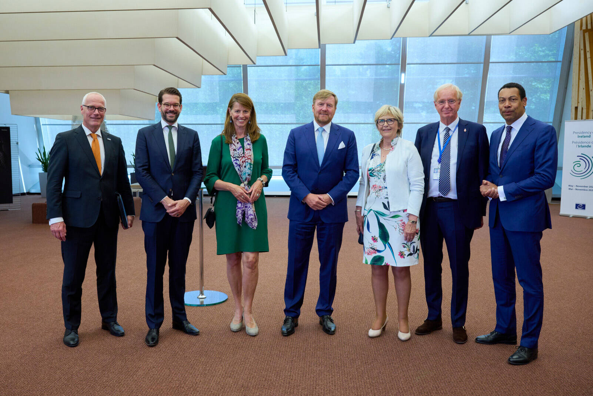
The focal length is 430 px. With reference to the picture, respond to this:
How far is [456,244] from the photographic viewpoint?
10.1 feet

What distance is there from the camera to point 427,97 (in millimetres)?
12383

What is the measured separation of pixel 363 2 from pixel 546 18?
4406 mm

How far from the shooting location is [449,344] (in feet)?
10.1

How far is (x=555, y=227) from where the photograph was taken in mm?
7957

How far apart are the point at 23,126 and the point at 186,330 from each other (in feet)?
42.0

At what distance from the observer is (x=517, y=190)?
2740 mm

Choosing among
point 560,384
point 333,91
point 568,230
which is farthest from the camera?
point 333,91

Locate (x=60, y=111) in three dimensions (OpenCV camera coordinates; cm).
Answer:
(-448, -165, 827)

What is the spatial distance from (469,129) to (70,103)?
766 centimetres

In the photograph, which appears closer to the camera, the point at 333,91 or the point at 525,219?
the point at 525,219

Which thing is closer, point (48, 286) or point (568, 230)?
point (48, 286)

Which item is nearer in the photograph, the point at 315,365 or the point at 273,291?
the point at 315,365

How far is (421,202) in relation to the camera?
3.09 metres

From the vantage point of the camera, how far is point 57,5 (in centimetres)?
475

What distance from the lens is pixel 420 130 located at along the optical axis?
3279 mm

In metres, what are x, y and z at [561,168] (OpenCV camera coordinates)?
(7.31, -0.82, 12.01)

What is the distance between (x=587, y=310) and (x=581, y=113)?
7.95 meters

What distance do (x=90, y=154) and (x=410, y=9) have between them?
7.05 m

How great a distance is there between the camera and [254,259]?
3260 mm

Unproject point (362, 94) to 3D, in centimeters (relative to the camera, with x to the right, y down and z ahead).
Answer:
(191, -302, 1265)

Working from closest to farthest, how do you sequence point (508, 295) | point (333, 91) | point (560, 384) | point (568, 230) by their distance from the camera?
point (560, 384) < point (508, 295) < point (568, 230) < point (333, 91)

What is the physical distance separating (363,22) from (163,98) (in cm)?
643
